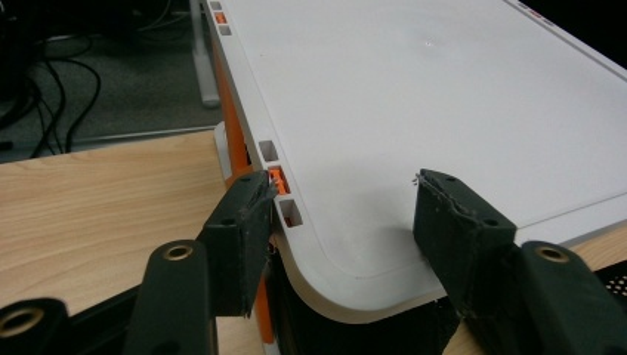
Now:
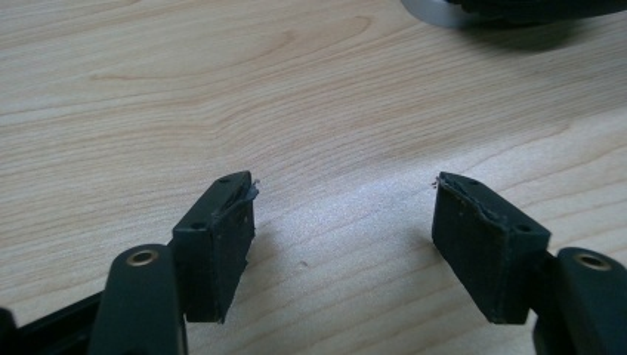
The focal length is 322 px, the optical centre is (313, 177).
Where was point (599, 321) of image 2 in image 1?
on the gripper
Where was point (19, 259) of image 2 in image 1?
out of view
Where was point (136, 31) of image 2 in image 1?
out of view
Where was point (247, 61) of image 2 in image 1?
out of view
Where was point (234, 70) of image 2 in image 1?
out of view
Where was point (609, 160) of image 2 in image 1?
out of view
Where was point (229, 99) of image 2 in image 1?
out of view
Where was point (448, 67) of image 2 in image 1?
out of view
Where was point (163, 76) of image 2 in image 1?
out of view
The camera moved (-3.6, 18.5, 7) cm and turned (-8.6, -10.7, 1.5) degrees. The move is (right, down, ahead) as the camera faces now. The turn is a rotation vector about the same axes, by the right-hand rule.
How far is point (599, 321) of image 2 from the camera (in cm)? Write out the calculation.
In image 1: it moves with the camera, so can't triangulate
Estimated depth ≈ 4.8 cm
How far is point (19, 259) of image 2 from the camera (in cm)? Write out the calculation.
In image 1: out of view, so can't triangulate
Estimated depth ≈ 11.0 cm
